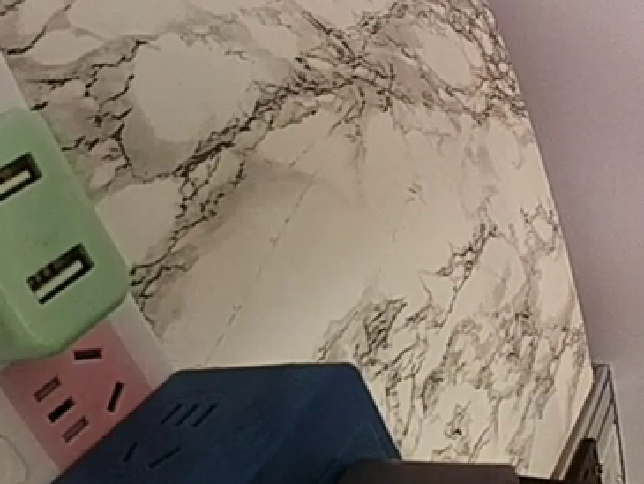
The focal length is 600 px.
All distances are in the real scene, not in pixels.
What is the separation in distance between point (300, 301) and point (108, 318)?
111 mm

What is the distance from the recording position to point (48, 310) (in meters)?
0.090

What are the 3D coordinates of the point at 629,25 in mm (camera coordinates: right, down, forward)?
(287, -198, 480)

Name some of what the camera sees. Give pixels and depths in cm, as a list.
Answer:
- blue cube (198, 481): 10.3 cm

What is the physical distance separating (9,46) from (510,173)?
387 millimetres

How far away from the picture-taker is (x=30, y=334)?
8.7 centimetres

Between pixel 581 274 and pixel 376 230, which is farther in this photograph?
pixel 581 274

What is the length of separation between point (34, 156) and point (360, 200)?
21.3 cm

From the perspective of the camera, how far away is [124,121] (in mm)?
195

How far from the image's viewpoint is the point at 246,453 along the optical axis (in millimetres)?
107

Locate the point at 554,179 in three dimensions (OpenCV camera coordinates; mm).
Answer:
(235, -62, 568)

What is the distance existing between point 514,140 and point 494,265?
135 millimetres

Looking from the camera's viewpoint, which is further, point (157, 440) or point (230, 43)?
point (230, 43)

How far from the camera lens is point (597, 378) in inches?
22.71

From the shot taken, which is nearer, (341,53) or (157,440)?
(157,440)

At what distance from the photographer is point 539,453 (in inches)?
16.58

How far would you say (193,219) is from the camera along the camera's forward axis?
0.211 meters

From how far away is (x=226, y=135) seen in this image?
0.232 metres
